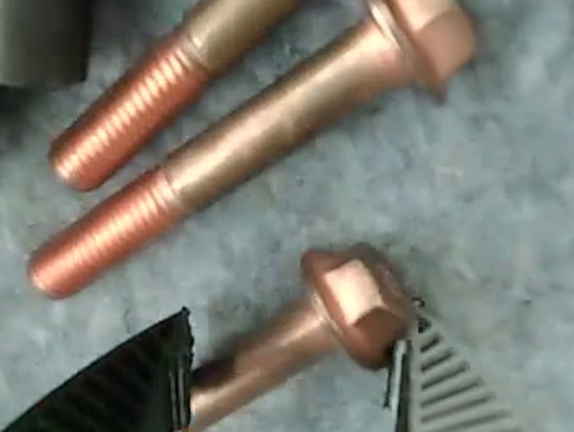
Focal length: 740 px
The bolt located at x=287, y=335 sits 11.8cm from the camera.
The distance between the lens and the spot at x=184, y=150 is 10.8cm.
The spot at x=243, y=132 lies at roughly 10.5cm from the camera.
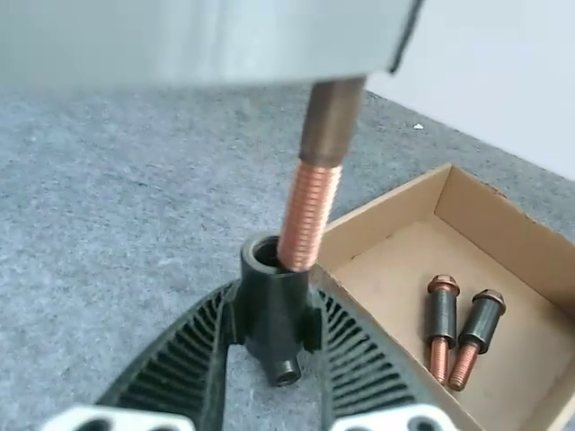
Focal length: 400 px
The spot at x=48, y=157 sits 34.1cm from the camera.
The distance between the lens and the black sleeve located at x=270, y=287 is 10.4cm.
The spot at x=178, y=298 lies at roughly 26.0cm from the camera.
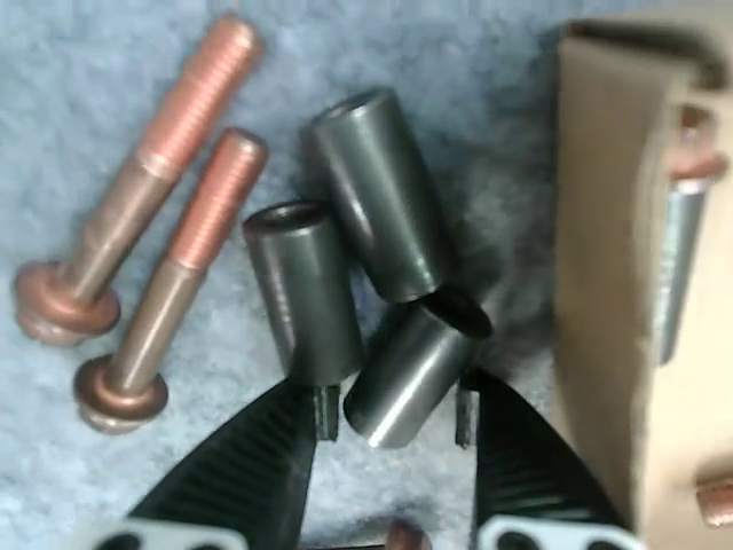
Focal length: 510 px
The sleeve located at x=412, y=364 sits 9.6cm from the camera.
The distance between the lens and the spot at x=526, y=421 is 9.9cm.
The spot at x=13, y=379 lies at roughly 12.5cm from the camera.
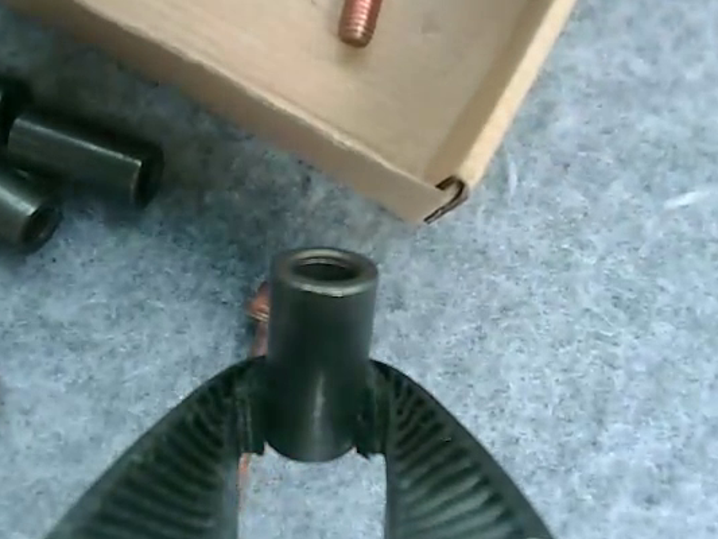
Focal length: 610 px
The sleeve located at x=321, y=341 sits 10.5cm from the camera.
The distance between the lens and the spot at x=247, y=62 is 17.0cm.
The spot at x=476, y=346 lies at roughly 17.3cm from the camera.
